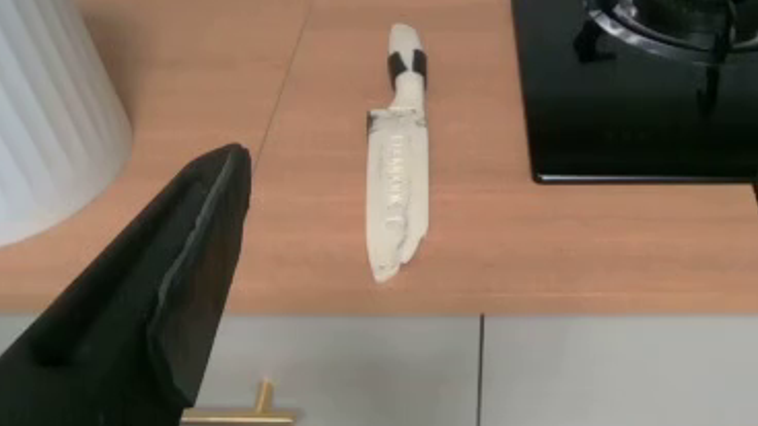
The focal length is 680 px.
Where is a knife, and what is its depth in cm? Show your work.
Position in the image: (394, 124)
Endpoints: (367, 153), (427, 153)
Size in pixels = 427 - 367 = 60 px
True size ≈ 4.2 cm
Depth = focal length × true size / size in pixels = 680 × 4.2 / 60 = 47.6 cm
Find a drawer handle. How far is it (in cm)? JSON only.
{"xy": [262, 418], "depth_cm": 48.6}
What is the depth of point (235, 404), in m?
0.51
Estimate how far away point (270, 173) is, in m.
0.47
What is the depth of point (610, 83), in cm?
55.1
